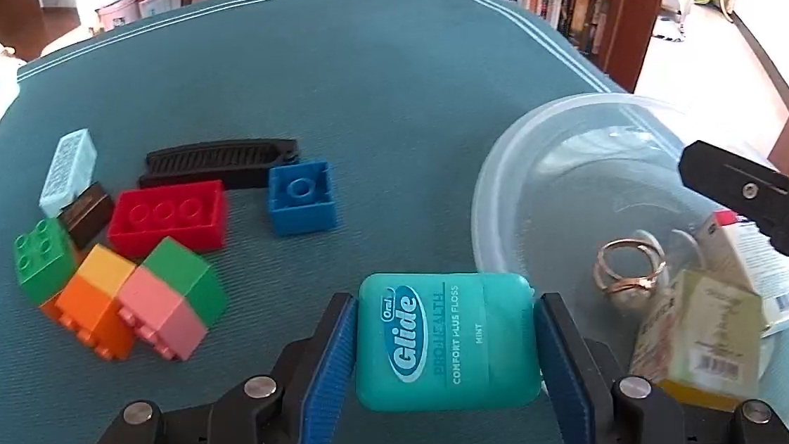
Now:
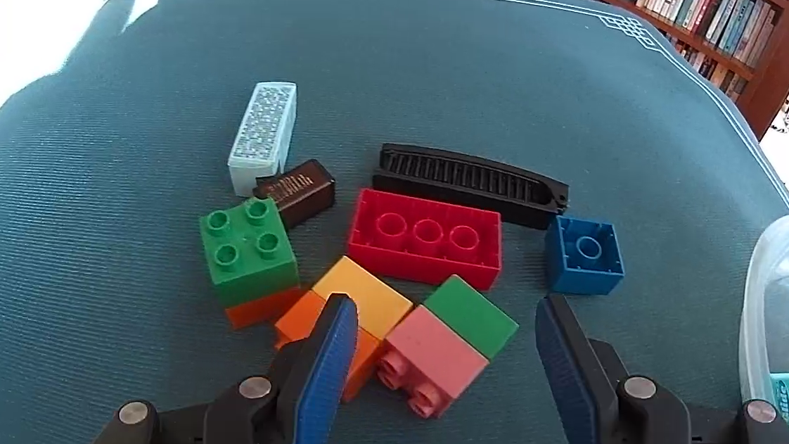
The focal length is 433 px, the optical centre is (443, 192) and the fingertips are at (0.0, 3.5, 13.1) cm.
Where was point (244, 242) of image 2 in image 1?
[35, 251]
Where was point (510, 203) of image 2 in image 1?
[238, 170]
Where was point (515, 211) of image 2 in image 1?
[246, 176]
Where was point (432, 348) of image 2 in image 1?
[145, 296]
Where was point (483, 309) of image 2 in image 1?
[182, 258]
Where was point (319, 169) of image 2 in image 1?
[99, 187]
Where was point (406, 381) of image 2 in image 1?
[137, 327]
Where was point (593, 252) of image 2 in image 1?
[304, 190]
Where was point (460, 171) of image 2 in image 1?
[200, 157]
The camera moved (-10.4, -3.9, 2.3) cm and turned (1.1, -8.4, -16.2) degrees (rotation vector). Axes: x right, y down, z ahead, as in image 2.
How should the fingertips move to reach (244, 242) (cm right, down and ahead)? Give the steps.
In image 1: (35, 251)
Lens distortion: too large to triangulate
Depth by eye ≈ 14.2 cm
Right of the camera ≈ -7.1 cm
Down from the camera ≈ 1.8 cm
From the fingertips = (right, down, depth) − fingertips = (-7.1, 1.8, 14.2) − (0.0, 3.5, 13.1) = (-7.1, -1.7, 1.1) cm
Between the fingers? no
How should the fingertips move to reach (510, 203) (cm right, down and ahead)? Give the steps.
In image 1: (238, 170)
Lens distortion: too large to triangulate
Depth by eye ≈ 21.0 cm
Right of the camera = (x − centre x) × depth / focal length = (510 − 443) × 21.0 / 433 = 3.2 cm
Down from the camera = (y − centre y) × depth / focal length = (203 − 192) × 21.0 / 433 = 0.5 cm
From the fingertips = (right, down, depth) − fingertips = (3.2, 0.5, 21.0) − (0.0, 3.5, 13.1) = (3.2, -3.0, 7.9) cm
Between the fingers? no
